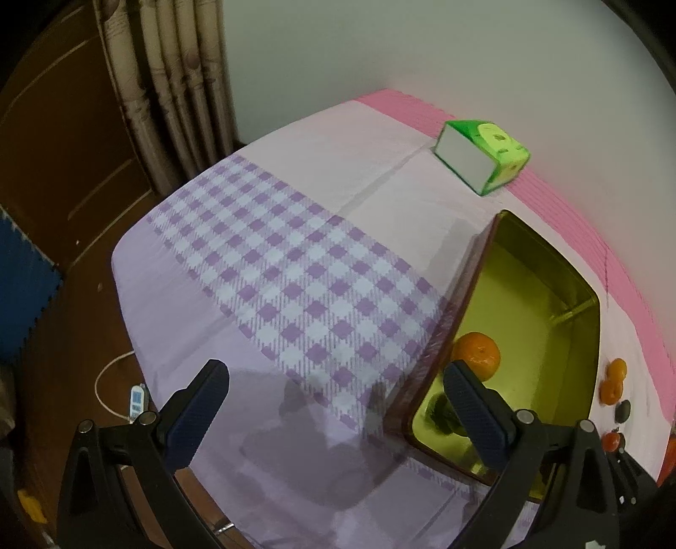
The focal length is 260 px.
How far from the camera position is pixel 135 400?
22.51 inches

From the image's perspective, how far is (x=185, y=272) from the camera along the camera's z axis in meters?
0.204

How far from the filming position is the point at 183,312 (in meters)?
0.187

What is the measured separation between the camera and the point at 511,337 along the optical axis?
0.205m

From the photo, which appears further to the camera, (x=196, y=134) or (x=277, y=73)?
(x=196, y=134)

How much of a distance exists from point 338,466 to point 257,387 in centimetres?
8.1

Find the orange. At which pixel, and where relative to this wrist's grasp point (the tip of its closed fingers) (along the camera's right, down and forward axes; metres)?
(480, 353), offset (0.104, 0.013, 0.033)

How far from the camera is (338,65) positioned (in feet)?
1.503

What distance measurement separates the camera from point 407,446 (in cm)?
16.0

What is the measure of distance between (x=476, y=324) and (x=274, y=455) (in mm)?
195

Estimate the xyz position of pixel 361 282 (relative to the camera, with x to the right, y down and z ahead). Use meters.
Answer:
(0.020, -0.004, 0.213)

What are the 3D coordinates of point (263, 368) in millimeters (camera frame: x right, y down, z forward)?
(-53, 59, 176)

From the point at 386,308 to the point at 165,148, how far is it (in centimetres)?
100.1

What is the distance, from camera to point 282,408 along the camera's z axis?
0.165 meters

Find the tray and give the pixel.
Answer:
[587,304]

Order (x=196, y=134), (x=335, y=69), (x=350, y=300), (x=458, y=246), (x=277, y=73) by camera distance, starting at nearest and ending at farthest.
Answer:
1. (x=350, y=300)
2. (x=458, y=246)
3. (x=335, y=69)
4. (x=277, y=73)
5. (x=196, y=134)

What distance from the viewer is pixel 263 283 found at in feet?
0.679

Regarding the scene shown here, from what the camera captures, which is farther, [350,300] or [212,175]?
[212,175]

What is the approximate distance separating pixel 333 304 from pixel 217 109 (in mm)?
989

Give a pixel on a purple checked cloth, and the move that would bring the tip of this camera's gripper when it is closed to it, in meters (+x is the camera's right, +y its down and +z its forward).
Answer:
(296,270), offset (-0.033, -0.048, 0.084)
